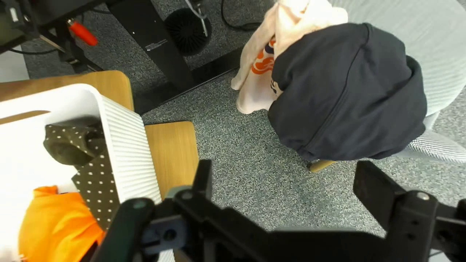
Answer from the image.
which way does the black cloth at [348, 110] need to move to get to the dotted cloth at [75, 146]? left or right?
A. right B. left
B
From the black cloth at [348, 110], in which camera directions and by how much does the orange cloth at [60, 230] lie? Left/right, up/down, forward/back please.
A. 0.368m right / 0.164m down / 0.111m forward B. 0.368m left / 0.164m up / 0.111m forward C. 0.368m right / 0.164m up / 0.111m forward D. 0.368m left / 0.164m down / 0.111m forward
D
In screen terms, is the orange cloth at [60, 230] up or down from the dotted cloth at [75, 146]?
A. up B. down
B
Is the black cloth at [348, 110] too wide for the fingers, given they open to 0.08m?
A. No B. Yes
B
